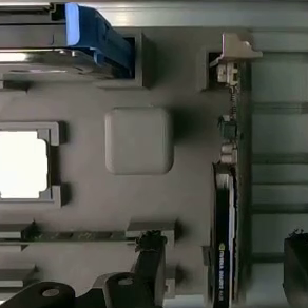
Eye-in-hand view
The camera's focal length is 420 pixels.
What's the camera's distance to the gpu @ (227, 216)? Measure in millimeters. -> 247
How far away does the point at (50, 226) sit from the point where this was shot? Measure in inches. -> 13.3
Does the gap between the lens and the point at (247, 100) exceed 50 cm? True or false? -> false
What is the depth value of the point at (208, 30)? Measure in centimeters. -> 30.9
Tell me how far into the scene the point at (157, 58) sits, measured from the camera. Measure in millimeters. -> 315
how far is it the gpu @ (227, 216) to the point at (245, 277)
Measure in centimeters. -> 9.8
